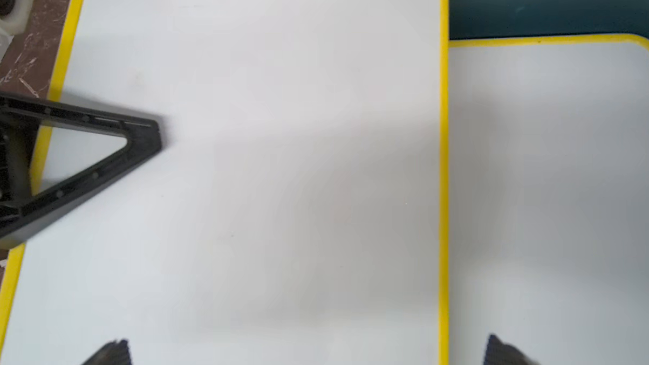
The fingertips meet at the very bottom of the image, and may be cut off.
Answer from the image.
The shallow teal plastic storage box at (527, 8): offset from the fingertips, in the hand frame, in cm? No need to be exact. Just the number. Positive means left and up and forward.
Answer: [-16, 6, 22]
Lateral offset, tool tip to the whiteboard at (566, 235), in cm? No need to be exact. Just the number. Positive means left.
Answer: -16
how far ahead of the gripper tips is the whiteboard at (566, 235) along its axis
[cm] No need to be exact. Just the number.
Answer: 12
